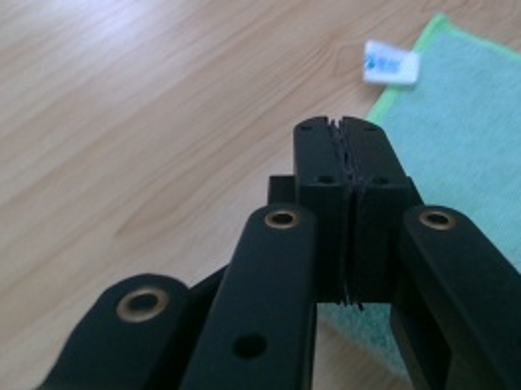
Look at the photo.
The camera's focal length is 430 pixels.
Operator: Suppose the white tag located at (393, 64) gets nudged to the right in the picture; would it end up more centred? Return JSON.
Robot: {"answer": "no"}
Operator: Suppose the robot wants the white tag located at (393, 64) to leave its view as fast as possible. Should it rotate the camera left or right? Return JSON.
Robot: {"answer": "left"}
